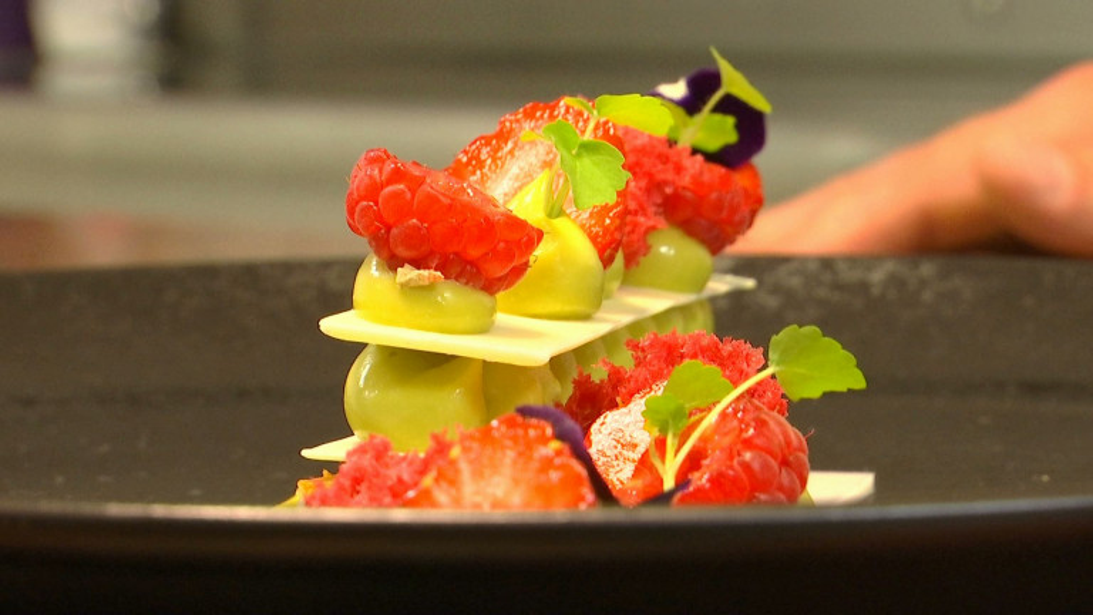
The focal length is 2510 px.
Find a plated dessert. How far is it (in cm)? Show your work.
Position in the image: (568, 316)
Opposite edges: (308, 449), (760, 205)
Apparent size = √((760 − 308)² + (449 − 205)²) = 514 px
Physical size ≈ 6.3 cm
Depth = focal length × physical size ÷ apparent size = 2510 × 6.3 ÷ 514 = 30.8 cm
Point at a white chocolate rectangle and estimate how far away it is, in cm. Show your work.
Position in the image: (528, 329)
Opposite edges: (328, 333), (754, 286)
Apparent size = √((754 − 328)² + (333 − 286)²) = 429 px
Physical size ≈ 5.3 cm
Depth = focal length × physical size ÷ apparent size = 2510 × 5.3 ÷ 429 = 31.0 cm
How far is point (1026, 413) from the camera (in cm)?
37.7
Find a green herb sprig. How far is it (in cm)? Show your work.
Position in the image: (708, 387)
Opposite edges: (648, 427), (841, 348)
Apparent size = √((841 − 648)² + (427 − 348)²) = 209 px
Physical size ≈ 2.5 cm
Depth = focal length × physical size ÷ apparent size = 2510 × 2.5 ÷ 209 = 30.0 cm
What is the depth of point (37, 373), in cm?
39.4
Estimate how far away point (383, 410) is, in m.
0.310
